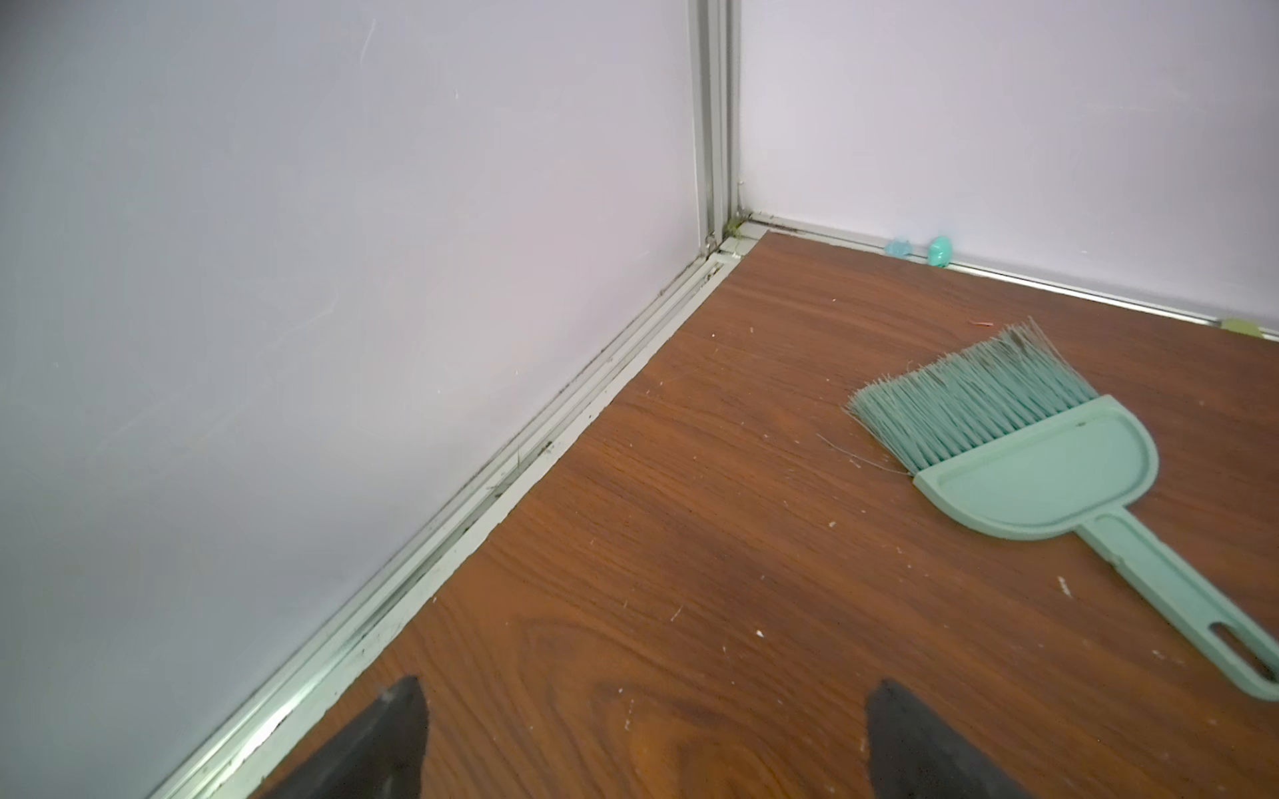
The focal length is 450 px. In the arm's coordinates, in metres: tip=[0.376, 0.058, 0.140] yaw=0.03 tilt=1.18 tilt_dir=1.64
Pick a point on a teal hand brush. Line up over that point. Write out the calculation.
Teal hand brush: at (1037, 442)
Spot straight below the gripper: (670, 759)
Offset right in the image ≈ 0.210 m
Offset up in the image ≈ 0.130 m
Image right, in the arm's axes = (cos(yaw), sin(yaw)) = (cos(0.03), sin(0.03)) = (1.000, 0.030)
Image up, in the arm's axes = (-sin(yaw), cos(yaw)) = (-0.030, 1.000)
Move = offset right * image right + offset up * image up = 0.210 * (1.000, 0.030) + 0.130 * (-0.030, 1.000) = (0.206, 0.136) m
New position = tip + move = (0.376, 0.058) + (0.206, 0.136) = (0.582, 0.194) m
Length of the move = sqrt(0.206^2 + 0.136^2) = 0.247 m
Lined up before the move (within 0.02 m)? 0.247 >= 0.02, so no
